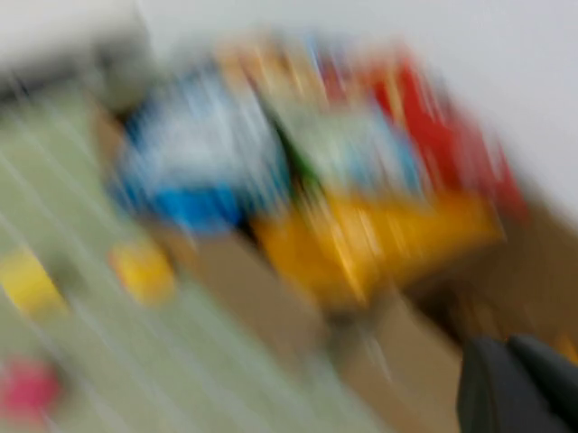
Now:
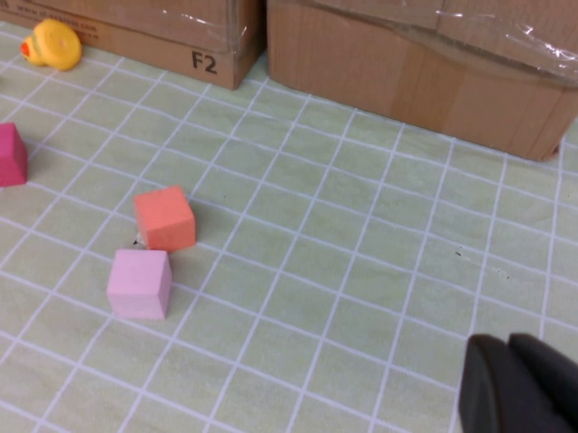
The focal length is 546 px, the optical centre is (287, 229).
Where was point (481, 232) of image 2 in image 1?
out of view
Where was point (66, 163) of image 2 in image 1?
[88, 409]
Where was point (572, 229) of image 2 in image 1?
out of view
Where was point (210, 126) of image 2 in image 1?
[244, 407]
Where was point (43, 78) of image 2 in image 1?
[112, 285]
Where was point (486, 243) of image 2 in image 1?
out of view
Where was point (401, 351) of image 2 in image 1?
out of view
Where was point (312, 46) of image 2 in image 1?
[376, 379]
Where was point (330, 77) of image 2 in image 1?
[385, 405]
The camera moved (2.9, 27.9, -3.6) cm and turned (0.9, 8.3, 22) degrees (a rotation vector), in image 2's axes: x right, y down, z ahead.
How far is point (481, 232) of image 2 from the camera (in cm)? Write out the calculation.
Match in image 1: out of view, so can't triangulate
Depth by eye: about 46.0 cm
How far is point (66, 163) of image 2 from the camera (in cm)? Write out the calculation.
Match in image 1: (88, 409)
Lens distortion: small
Corrected for the turn = (88, 409) rotated by (-0.9, -8.3, -22) degrees = (85, 510)
Disparity in y = 510 - 163 = 347 px
Pixels from centre = 510 - 229 = 281 px
Depth = (focal length * move down - pixels from centre * move ahead) / disparity = (546 * 27.9 - 281 * (-3.6)) / 347 = (15233.4 - (-1011.6)) / 347 = 16245 / 347 = 46.8 cm
